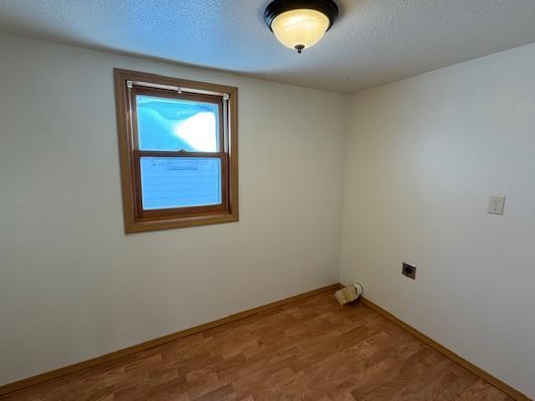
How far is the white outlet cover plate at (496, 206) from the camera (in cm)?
165.5
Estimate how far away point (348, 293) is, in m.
2.645
